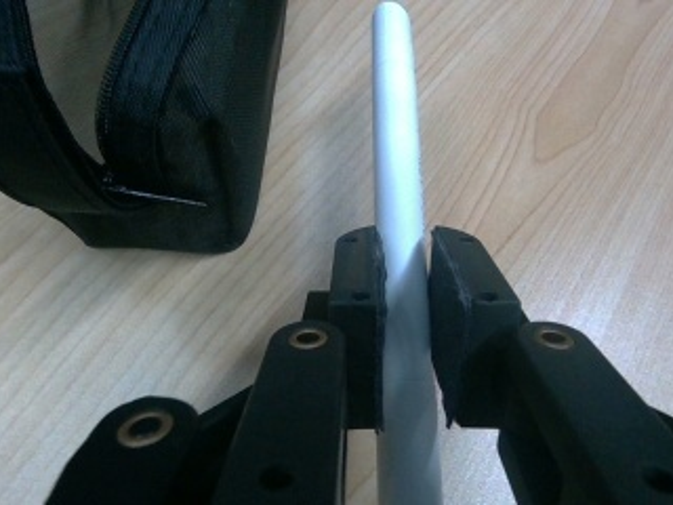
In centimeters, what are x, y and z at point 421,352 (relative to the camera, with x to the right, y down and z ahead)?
(1.8, 2.1, 9.3)

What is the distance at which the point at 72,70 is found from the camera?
0.155 meters

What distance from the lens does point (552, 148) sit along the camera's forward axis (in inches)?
6.91

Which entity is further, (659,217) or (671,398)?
(659,217)

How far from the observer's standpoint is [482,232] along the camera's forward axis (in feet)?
0.517

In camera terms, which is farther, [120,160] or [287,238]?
[287,238]

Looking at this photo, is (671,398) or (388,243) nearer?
(388,243)

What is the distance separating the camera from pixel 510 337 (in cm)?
7.6

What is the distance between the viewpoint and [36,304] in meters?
0.144

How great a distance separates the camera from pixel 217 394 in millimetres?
132

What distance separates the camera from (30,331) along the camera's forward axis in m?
0.140

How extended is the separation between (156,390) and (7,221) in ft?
0.262

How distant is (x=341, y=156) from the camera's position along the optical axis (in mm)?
171

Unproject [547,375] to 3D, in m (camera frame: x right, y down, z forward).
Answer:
(0.030, 0.017, 0.063)

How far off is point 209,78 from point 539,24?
17.6 cm

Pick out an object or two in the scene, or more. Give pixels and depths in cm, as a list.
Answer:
- white pen [396,158]: 11.3 cm

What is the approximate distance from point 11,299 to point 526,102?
200mm

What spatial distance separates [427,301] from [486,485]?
0.202 feet
